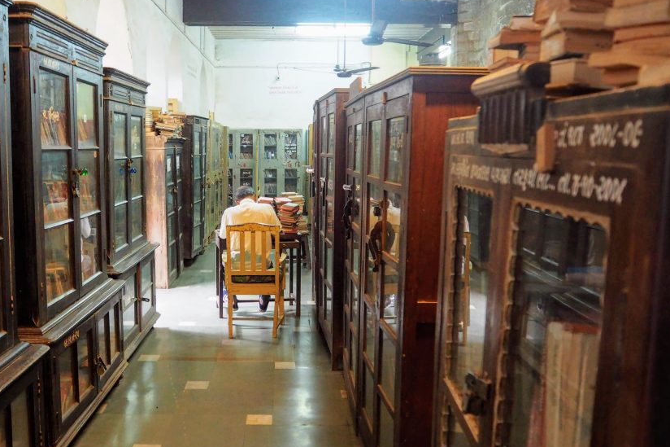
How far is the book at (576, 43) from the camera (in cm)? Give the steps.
Edge pixels: (539, 48), (611, 39)
Physical size: about 12.9 cm
Size in pixels = sqrt((611 - 539)^2 + (48 - 39)^2) = 73 px
Focal length: about 600 px
Distance = focal length * physical size / size in pixels = 600 * 12.9 / 73 = 106.0 cm
